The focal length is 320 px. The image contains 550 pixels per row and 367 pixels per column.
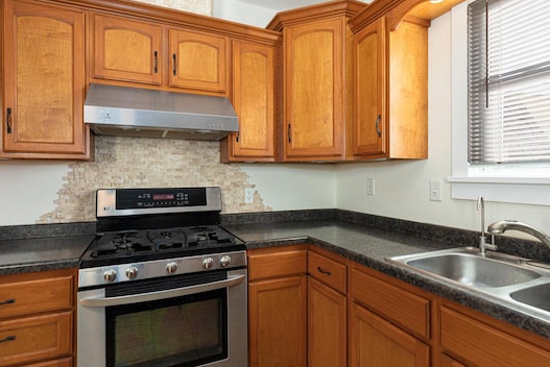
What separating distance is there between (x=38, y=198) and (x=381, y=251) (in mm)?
1989

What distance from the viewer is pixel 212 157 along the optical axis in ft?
7.72

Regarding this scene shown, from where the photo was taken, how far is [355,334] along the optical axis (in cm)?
157

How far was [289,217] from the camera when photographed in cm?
260

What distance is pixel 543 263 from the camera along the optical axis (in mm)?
1324

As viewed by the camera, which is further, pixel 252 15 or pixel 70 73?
pixel 252 15

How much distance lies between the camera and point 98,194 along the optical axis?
1.98m

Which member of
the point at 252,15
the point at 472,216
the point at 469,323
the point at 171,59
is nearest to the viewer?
the point at 469,323

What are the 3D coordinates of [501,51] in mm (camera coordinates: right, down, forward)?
(1088, -636, 1524)

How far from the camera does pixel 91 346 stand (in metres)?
1.49

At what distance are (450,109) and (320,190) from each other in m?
1.23

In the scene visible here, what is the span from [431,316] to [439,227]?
76 centimetres

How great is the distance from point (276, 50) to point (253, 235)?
1293 millimetres

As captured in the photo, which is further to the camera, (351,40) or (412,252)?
(351,40)

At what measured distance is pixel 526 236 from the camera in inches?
56.4

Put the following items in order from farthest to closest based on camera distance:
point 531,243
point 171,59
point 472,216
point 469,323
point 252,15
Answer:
point 252,15 → point 171,59 → point 472,216 → point 531,243 → point 469,323

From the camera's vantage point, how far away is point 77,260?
147 centimetres

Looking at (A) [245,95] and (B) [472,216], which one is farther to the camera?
(A) [245,95]

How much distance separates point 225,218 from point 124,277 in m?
0.95

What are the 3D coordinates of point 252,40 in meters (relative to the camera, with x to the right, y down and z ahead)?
(-0.16, -0.99, 2.16)

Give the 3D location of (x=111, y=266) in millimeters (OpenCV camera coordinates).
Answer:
(-761, 383, 1501)

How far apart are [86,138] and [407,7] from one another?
1866 mm

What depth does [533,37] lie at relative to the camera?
1.40 metres
